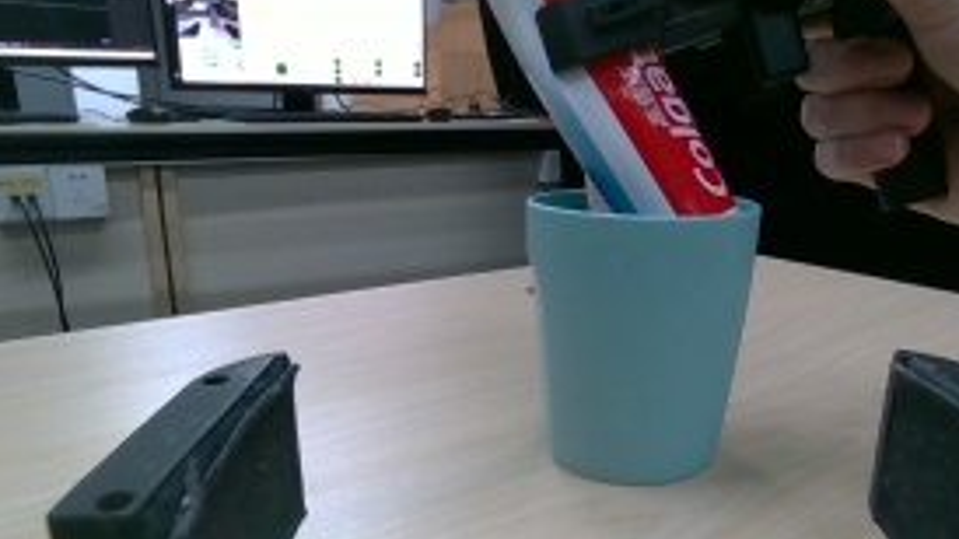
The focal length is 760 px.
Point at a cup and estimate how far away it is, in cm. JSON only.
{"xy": [642, 278], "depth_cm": 25.1}
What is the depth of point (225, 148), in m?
1.10
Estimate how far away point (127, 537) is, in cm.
6.3
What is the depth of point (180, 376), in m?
0.39
